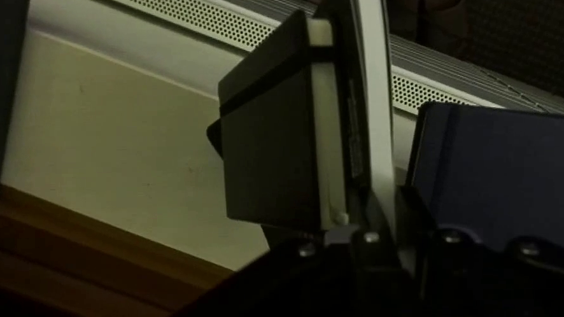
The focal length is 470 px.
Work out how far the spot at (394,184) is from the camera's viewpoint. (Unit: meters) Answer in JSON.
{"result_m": 0.158}
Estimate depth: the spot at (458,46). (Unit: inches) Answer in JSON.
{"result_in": 50.5}
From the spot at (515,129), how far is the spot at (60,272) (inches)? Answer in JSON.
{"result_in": 14.9}
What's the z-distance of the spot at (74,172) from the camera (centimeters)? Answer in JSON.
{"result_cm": 39.7}
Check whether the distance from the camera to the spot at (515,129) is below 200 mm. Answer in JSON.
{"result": false}
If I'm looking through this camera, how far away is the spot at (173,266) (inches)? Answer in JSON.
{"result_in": 15.9}
